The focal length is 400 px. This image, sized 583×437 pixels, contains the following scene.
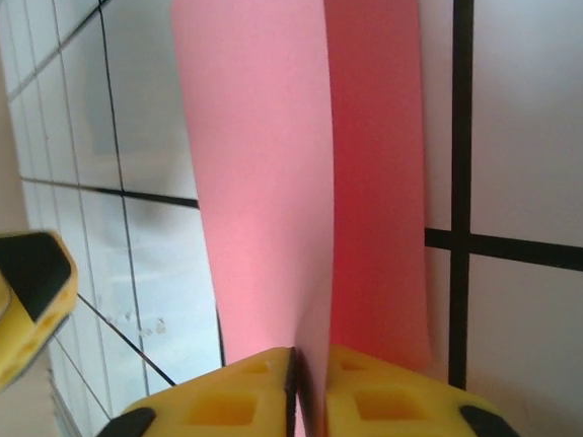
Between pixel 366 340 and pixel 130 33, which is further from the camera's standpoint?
pixel 130 33

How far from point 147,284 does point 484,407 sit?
19.2 cm

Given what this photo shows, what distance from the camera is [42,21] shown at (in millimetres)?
315

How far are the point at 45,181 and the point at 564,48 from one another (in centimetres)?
45.2

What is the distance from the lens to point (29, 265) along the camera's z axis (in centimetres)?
11.8

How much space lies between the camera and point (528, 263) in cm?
7.0

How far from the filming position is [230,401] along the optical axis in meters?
0.069

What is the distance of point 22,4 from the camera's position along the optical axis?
36.1 centimetres

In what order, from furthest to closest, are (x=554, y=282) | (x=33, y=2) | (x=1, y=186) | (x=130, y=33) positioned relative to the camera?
(x=1, y=186)
(x=33, y=2)
(x=130, y=33)
(x=554, y=282)

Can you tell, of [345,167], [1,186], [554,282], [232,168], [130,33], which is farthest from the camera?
[1,186]

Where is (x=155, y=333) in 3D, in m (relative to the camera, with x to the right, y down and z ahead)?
(-0.076, 0.064, 0.223)

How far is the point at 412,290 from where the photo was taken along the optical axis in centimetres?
8.8

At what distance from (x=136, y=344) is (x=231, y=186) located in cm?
17.4

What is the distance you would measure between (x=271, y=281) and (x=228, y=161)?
0.132ft

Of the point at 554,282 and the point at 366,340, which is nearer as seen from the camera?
the point at 554,282

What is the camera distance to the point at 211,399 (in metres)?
0.069

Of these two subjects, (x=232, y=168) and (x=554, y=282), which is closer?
(x=554, y=282)

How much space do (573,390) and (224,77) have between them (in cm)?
11.1

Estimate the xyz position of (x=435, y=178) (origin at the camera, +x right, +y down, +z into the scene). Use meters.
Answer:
(0.029, -0.008, 0.081)

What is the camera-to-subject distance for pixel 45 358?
619 millimetres

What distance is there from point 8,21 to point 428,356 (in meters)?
0.535

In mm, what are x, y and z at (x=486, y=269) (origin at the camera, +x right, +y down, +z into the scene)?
(37, 10, 76)

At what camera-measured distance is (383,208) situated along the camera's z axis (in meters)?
0.086
